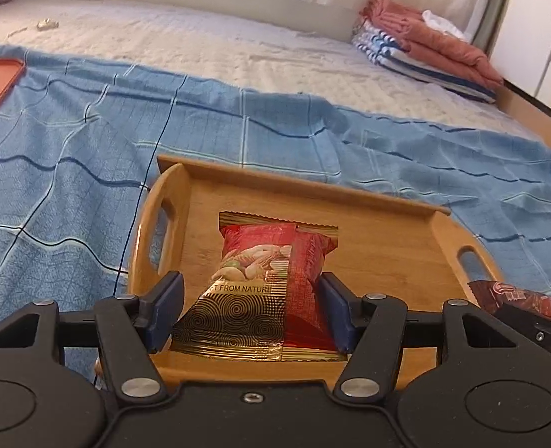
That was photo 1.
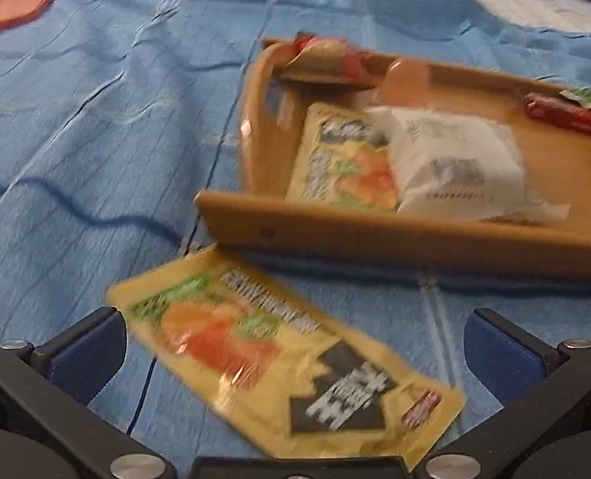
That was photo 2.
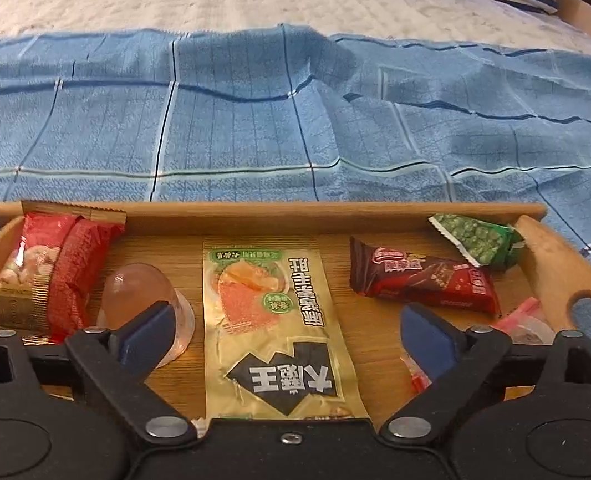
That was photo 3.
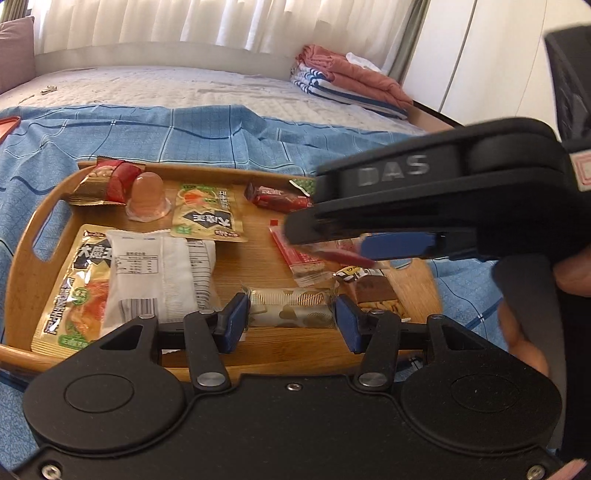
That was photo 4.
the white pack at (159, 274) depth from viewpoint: 15.7 cm.
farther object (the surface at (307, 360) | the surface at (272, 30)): The surface at (272, 30).
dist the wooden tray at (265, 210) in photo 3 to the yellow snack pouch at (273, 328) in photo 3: 7.2 cm.
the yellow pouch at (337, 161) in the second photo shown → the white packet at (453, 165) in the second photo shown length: 6.7 cm.
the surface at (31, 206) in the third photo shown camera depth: 19.5 cm.
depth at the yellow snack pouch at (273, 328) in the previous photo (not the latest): 18.7 cm.
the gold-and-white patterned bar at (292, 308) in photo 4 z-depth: 14.7 cm.
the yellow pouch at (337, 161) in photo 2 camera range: 29.3 cm.
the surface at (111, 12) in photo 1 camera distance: 101.8 cm.
